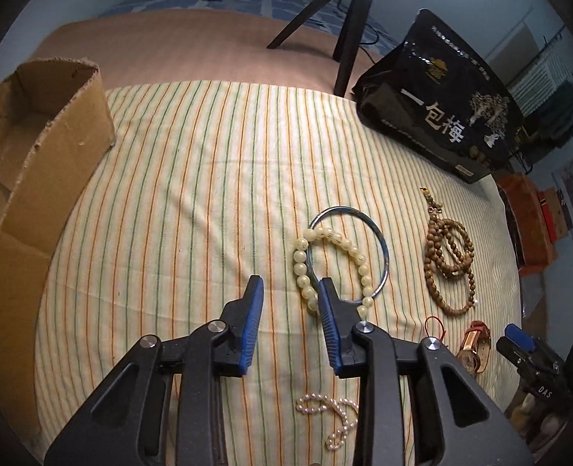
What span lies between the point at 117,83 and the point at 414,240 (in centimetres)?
32.3

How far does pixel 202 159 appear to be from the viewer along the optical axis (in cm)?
14.3

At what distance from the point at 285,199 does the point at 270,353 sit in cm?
9.7

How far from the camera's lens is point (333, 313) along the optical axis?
0.285 ft

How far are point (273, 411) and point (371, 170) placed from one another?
0.203 meters

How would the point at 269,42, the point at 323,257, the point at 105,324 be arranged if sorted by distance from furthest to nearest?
the point at 269,42, the point at 323,257, the point at 105,324

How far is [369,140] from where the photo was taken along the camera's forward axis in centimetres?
20.7

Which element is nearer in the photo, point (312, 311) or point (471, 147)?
point (312, 311)

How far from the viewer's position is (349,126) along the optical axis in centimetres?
20.5

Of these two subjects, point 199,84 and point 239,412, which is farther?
point 199,84

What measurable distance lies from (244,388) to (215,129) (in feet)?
0.575

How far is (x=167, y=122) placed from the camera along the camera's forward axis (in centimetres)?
14.4

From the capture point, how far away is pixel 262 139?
164mm

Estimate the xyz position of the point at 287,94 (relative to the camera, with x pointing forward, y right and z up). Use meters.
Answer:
(0.194, 0.001, 0.135)

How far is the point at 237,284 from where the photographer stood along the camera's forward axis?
0.124 m

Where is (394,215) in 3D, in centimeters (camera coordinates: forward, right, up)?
(18.1, 9.3, 1.4)

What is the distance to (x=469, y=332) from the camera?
0.165 meters
